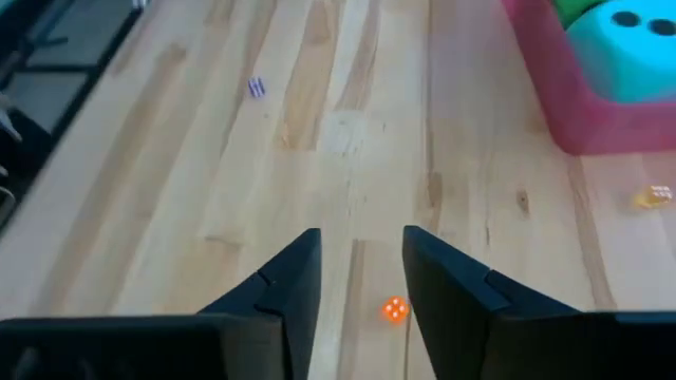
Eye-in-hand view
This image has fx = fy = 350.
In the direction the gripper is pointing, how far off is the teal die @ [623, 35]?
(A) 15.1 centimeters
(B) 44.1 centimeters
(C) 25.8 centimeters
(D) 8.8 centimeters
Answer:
(A)
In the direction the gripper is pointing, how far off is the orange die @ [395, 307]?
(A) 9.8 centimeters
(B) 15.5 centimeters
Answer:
(A)
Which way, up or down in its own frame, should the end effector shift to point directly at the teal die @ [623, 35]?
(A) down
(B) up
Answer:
(B)
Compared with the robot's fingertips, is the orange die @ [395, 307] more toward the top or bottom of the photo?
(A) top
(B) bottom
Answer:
(B)
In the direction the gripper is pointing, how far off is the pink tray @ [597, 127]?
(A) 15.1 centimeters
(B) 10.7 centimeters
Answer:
(A)
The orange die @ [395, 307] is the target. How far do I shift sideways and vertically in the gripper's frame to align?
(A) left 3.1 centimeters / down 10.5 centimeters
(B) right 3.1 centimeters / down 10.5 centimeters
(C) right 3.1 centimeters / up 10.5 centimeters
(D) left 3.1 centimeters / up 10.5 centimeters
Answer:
(B)
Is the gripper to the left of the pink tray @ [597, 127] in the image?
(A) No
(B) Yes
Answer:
(B)
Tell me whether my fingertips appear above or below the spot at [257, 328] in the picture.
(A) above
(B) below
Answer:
(A)
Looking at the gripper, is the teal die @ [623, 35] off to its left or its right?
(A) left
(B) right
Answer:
(B)
